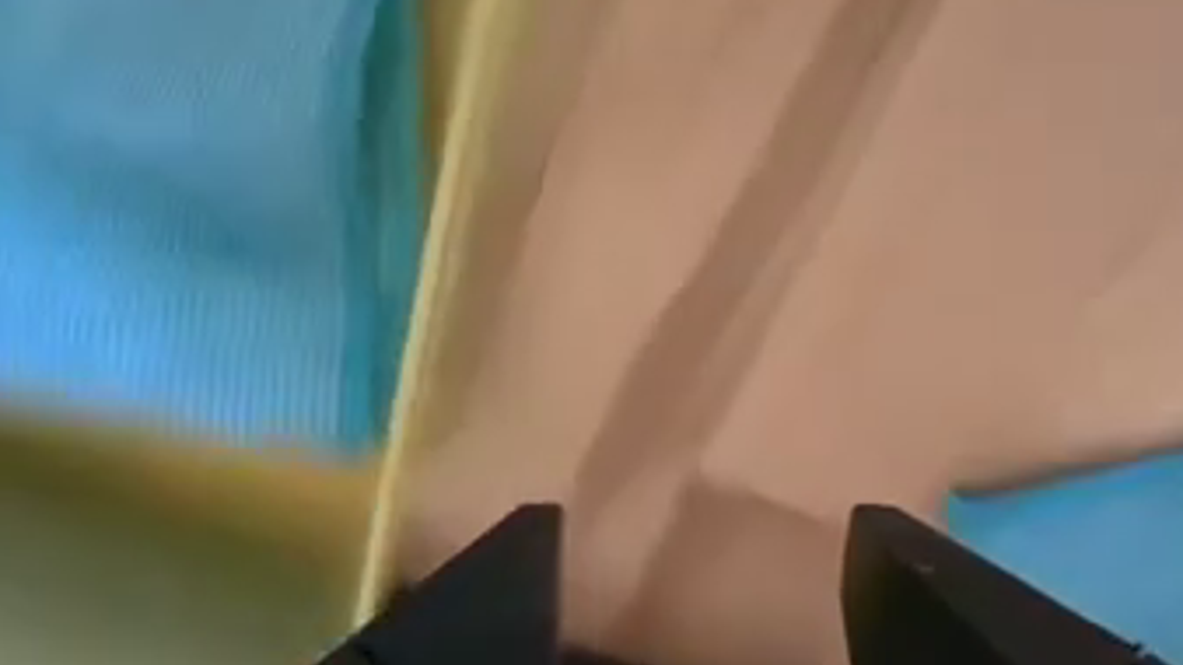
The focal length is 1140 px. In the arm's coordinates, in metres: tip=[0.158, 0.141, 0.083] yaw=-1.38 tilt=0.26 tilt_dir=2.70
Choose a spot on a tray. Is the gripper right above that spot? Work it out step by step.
Tray: pixel (5, 561)
Spot straight below the gripper: (759, 175)
Offset right in the image: about -0.149 m
Offset up in the image: about -0.082 m
Image right, in the arm's axes = (cos(yaw), sin(yaw)) = (cos(-1.38), sin(-1.38)) = (0.190, -0.982)
Image up, in the arm's axes = (-sin(yaw), cos(yaw)) = (0.982, 0.190)
Move = offset right * image right + offset up * image up = -0.149 * (0.190, -0.982) + (-0.082) * (0.982, 0.190) = (-0.109, 0.131) m
New position = tip + move = (0.158, 0.141) + (-0.109, 0.131) = (0.049, 0.272) m
Distance to move = sqrt((-0.109)^2 + 0.131^2) = 0.170 m
Lined up (within 0.02 m)? 0.170 >= 0.02, so no
